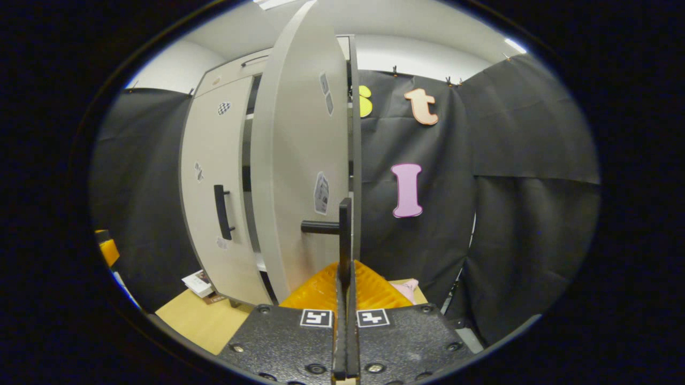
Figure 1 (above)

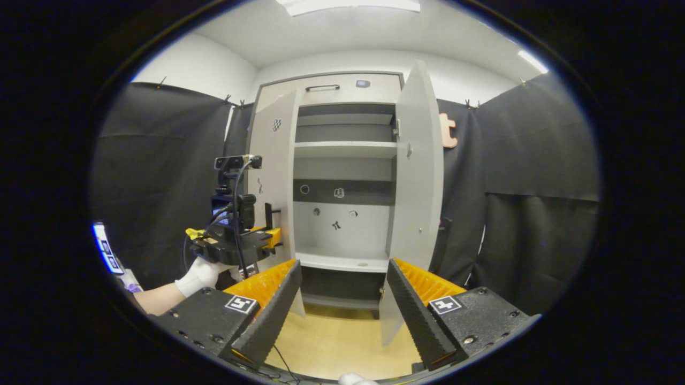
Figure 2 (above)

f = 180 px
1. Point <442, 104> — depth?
~0.85 m
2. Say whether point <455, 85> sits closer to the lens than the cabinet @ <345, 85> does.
no
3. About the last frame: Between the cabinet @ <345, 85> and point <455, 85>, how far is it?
~1.14 m
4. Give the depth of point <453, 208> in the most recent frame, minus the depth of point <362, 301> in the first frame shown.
0.78 m
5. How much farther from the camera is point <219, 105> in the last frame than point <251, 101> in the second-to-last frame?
0.55 m
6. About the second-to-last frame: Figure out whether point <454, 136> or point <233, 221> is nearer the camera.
point <233, 221>
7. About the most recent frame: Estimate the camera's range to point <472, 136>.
~0.81 m
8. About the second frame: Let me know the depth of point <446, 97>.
~0.86 m
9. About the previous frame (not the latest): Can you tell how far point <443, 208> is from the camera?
~0.84 m
